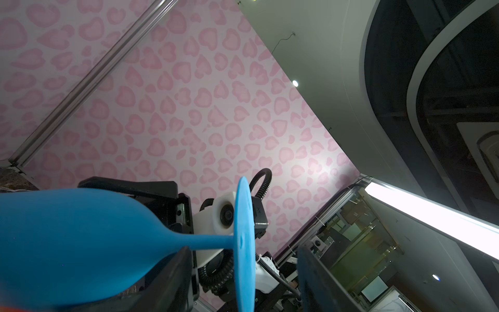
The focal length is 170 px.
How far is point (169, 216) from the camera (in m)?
0.202
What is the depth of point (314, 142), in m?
0.788
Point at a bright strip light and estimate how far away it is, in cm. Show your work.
Location: (432, 212)
Edge pixels: (430, 226), (441, 205)
Apparent span = sqrt((441 - 430)^2 + (226 - 205)^2) = 24 px
Real span: about 6.8 cm
Distance = focal length * real span / apparent span = 170 * 6.8 / 24 = 48.2 cm
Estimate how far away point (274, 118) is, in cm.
74.8
